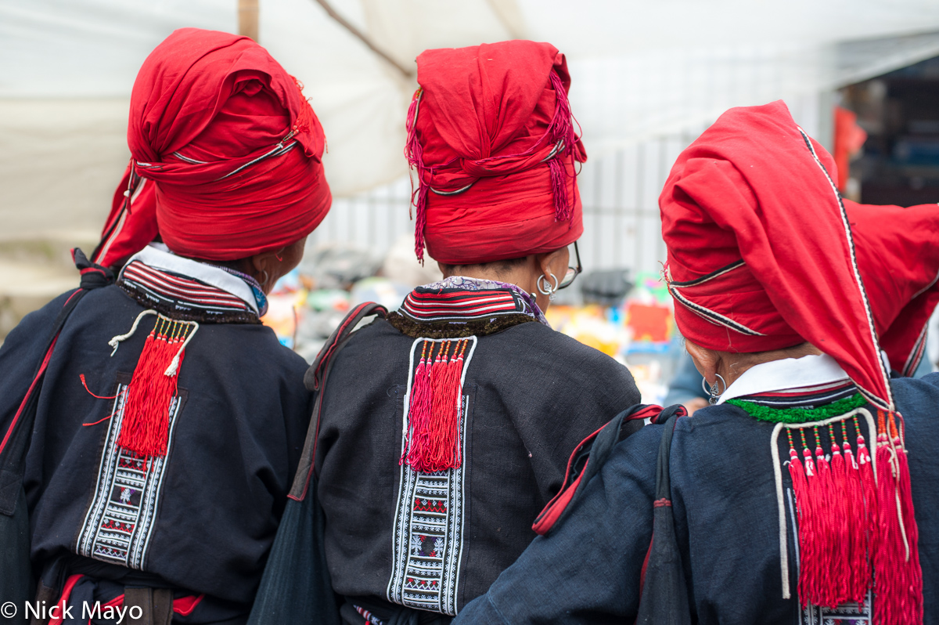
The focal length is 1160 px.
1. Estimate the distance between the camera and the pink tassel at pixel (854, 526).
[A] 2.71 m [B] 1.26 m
B
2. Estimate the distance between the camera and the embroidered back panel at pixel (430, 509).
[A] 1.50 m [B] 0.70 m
A
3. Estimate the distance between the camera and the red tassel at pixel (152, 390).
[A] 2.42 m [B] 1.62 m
B
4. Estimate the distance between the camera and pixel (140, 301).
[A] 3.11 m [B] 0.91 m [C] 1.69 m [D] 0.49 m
C
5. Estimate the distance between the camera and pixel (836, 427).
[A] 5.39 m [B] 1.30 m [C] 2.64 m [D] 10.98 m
B
